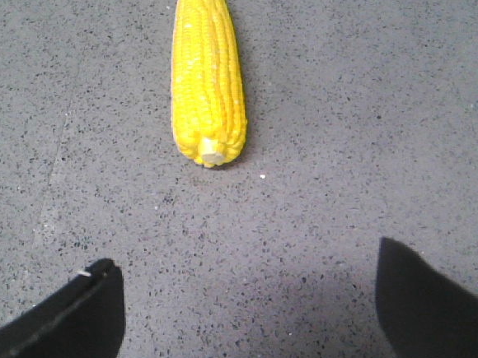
(1) The corn, left of the hand or right of it?
Solution: left
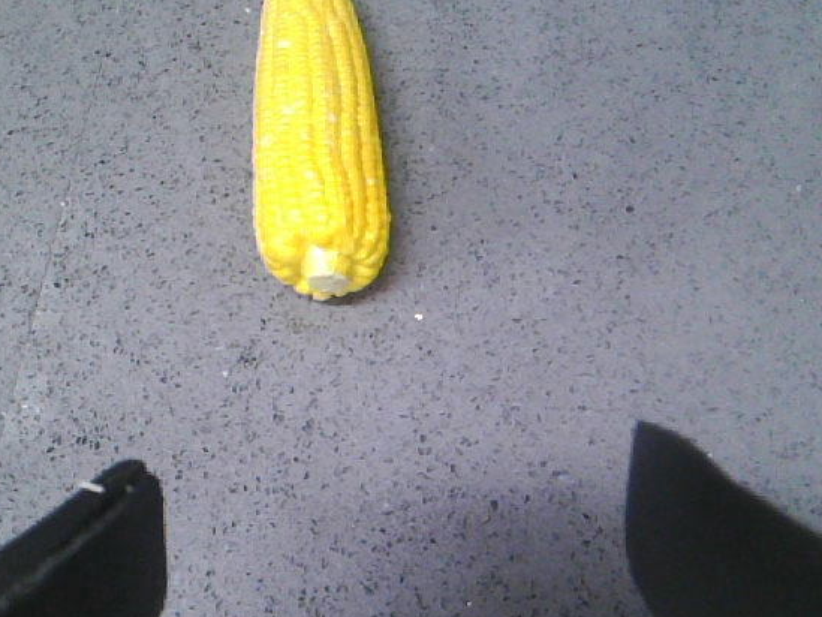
(2) The corn, left of the hand or right of it?
Solution: left
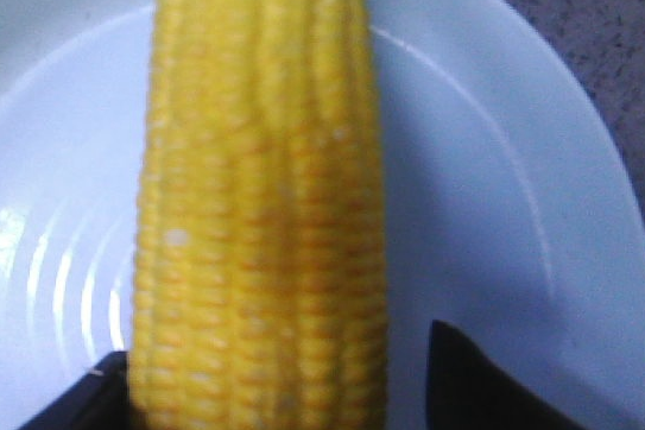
(3) The plate at (7, 197), left of the hand or right of it?
Solution: left
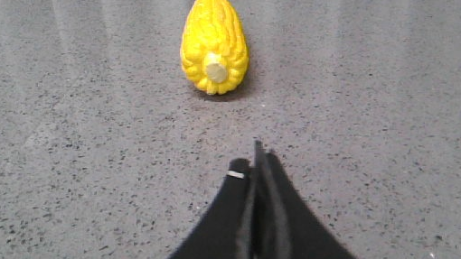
(4) The corn, left of the hand or right of it?
Solution: left
